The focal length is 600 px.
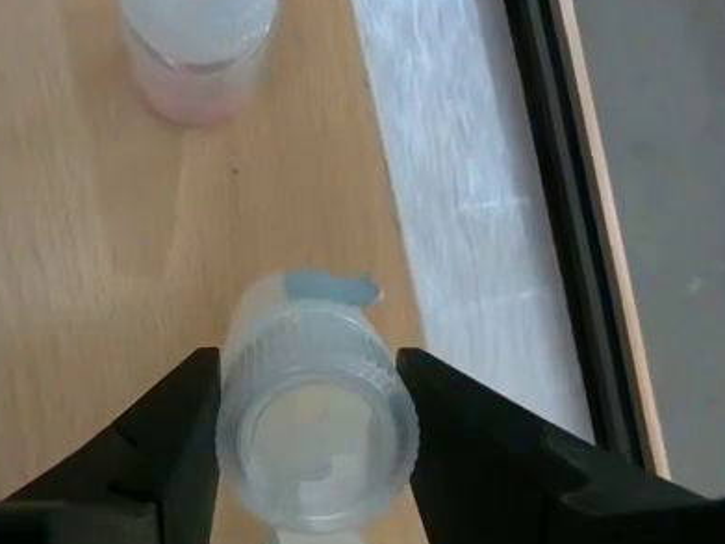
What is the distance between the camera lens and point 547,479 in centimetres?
6.9

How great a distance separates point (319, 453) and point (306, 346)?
0.051ft

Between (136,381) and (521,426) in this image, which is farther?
(136,381)

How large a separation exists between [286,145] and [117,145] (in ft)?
0.15

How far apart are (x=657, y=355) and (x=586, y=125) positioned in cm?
114.8

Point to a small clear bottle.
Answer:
(314, 424)

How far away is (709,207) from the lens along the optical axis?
1423 millimetres

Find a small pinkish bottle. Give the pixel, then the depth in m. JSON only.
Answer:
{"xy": [197, 23], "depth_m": 0.111}

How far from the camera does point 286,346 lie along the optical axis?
0.09 meters

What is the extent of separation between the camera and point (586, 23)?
1359 mm

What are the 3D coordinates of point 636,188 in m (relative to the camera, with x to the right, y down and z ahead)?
(0.568, -0.175, 1.373)

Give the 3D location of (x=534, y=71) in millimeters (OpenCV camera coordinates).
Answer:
(93, -110, 353)

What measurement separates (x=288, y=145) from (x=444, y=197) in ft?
0.61

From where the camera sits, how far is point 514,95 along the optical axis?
0.36 metres

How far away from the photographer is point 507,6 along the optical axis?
0.36 meters

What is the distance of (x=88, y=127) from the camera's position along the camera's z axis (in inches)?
6.01

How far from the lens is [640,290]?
1.36m

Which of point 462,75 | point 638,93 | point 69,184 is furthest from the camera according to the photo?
point 638,93

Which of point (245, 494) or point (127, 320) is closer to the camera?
point (245, 494)
